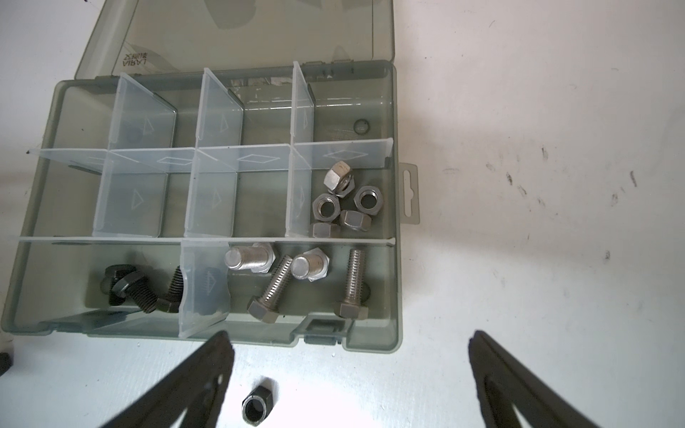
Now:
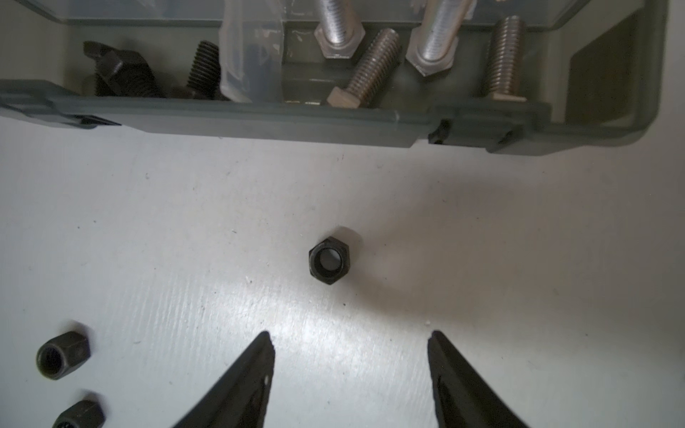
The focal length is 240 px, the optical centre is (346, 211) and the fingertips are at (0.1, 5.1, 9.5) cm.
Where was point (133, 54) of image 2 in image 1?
[135, 273]
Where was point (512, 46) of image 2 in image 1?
[355, 270]
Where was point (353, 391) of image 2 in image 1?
out of view
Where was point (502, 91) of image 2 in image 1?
[348, 299]
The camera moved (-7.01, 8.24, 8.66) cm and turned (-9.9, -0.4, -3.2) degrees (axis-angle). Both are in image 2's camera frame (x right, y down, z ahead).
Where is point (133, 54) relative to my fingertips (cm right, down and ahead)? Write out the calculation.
Same point in image 1: (135, 273)
Lens distortion: small, but non-square pixels can throw off triangulation
Depth by eye ≈ 13.0 cm
Right of the camera ≈ -11.6 cm
Down from the camera ≈ -8.0 cm
Offset = (right, down, depth) − fingertips = (-11.6, -8.0, 13.0) − (0.1, 5.1, 9.5) = (-11.7, -13.1, 3.5) cm
Between the fingers? no
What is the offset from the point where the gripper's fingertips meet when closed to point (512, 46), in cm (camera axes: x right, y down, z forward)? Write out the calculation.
Same point in image 1: (355, 270)
Lens distortion: small, but non-square pixels can throw off triangulation
Depth by eye ≈ 11.5 cm
Right of the camera ≈ 7.9 cm
Down from the camera ≈ -7.4 cm
Offset = (right, down, depth) − fingertips = (7.9, -7.4, 11.5) − (0.1, 5.1, 9.5) = (7.8, -12.5, 2.0) cm
Between the fingers? no
